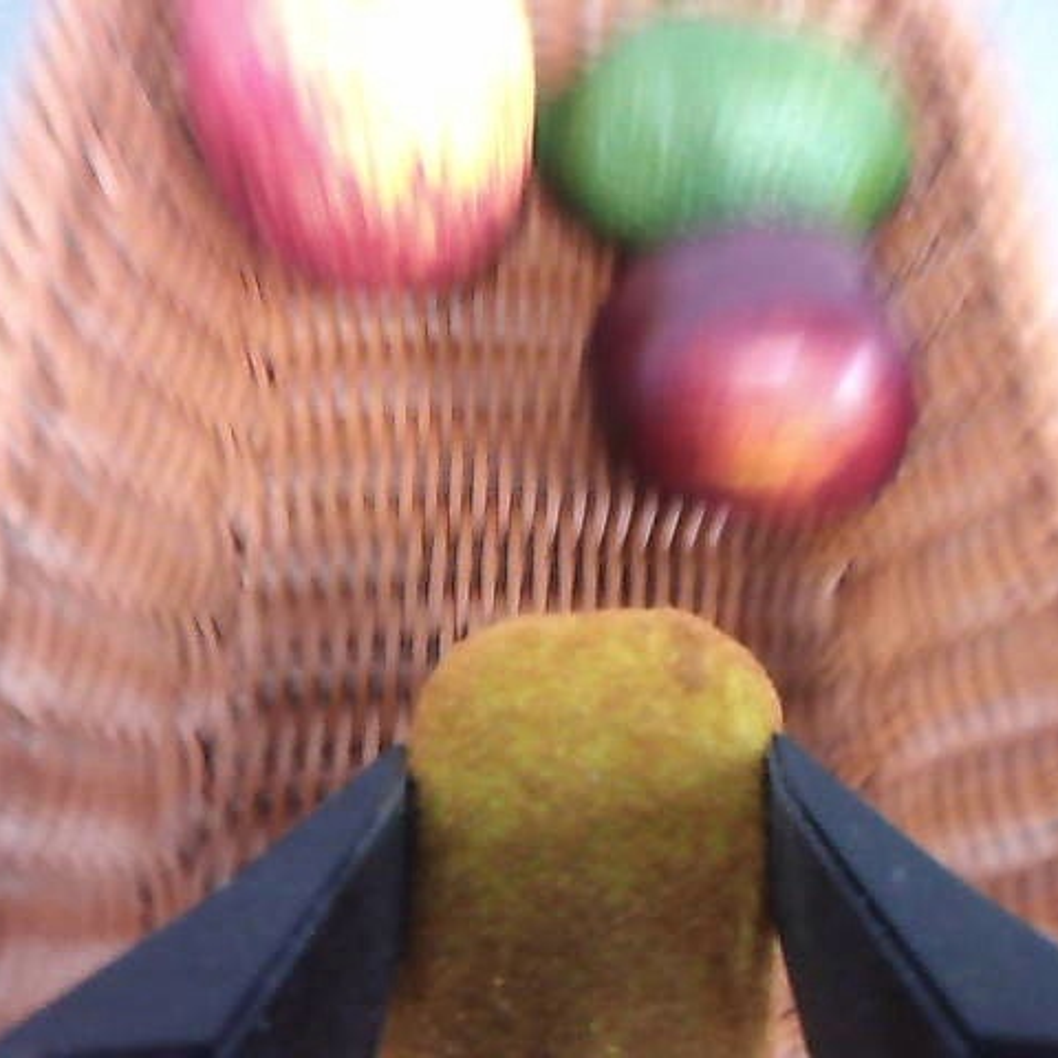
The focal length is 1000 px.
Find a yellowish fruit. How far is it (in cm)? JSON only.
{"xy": [594, 827], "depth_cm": 10.2}
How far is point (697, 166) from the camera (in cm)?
20.3
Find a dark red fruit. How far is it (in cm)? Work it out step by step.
Location: (757, 369)
Edge pixels: (601, 401), (903, 351)
Span in pixels = sqrt((903 - 601)^2 + (401 - 351)^2) = 306 px
Real span: about 5.7 cm
Depth = focal length * real span / span in pixels = 1000 * 5.7 / 306 = 18.6 cm
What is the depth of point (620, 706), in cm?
10.7
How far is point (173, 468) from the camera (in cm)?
19.5
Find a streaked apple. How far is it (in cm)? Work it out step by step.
Location: (362, 122)
Edge pixels: (197, 143), (532, 143)
Span in pixels = 532 - 197 = 335 px
Real span: about 6.5 cm
Depth = focal length * real span / span in pixels = 1000 * 6.5 / 335 = 19.4 cm
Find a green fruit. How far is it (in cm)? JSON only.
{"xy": [728, 122], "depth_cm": 20.1}
